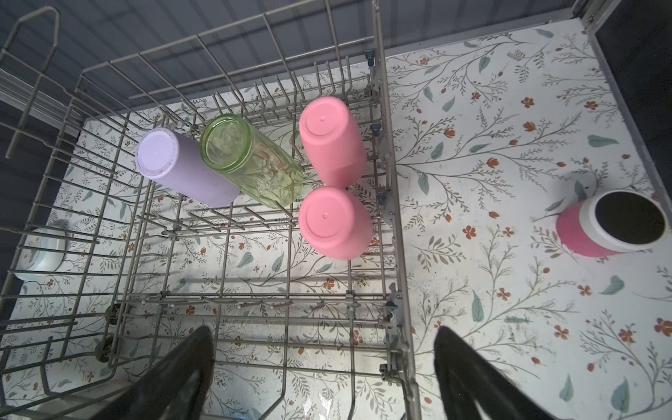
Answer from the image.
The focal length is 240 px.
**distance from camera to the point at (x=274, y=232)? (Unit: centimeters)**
In camera coordinates, the point at (x=274, y=232) has a depth of 40.2 cm.

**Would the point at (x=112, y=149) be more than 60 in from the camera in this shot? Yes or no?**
no

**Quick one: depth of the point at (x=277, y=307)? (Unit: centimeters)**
From where the picture was taken, the point at (x=277, y=307) is about 36.0 cm away.

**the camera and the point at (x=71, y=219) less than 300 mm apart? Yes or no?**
no

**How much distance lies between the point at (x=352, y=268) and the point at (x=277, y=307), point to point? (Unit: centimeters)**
The point at (x=352, y=268) and the point at (x=277, y=307) are 12.9 cm apart.

